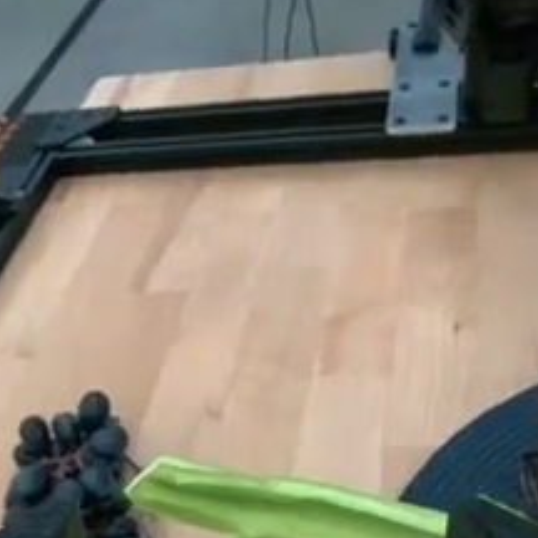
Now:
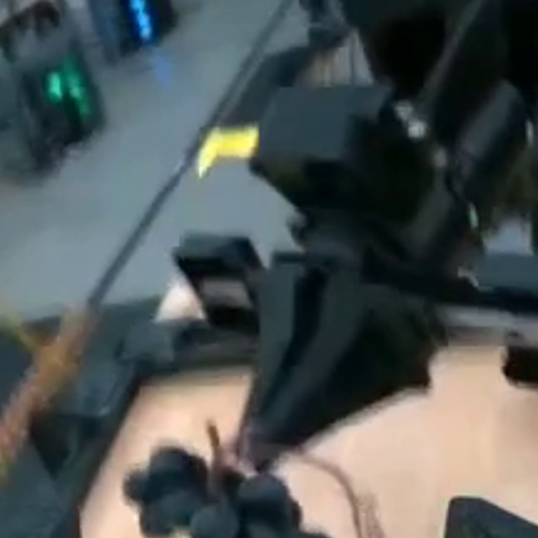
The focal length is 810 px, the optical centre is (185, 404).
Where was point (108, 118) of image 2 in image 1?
out of view
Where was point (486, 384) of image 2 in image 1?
[402, 200]
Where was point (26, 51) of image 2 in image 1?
out of view
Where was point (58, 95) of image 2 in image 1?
out of view
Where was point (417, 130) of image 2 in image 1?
out of view
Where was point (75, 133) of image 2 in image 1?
out of view
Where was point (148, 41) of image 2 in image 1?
out of view
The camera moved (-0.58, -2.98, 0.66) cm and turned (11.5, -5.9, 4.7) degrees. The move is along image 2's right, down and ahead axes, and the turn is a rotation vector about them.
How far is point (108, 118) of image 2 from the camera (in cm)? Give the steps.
In image 1: out of view, so can't triangulate
Estimated depth ≈ 508.4 cm
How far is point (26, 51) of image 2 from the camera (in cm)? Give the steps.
In image 1: out of view, so can't triangulate
Estimated depth ≈ 491.8 cm
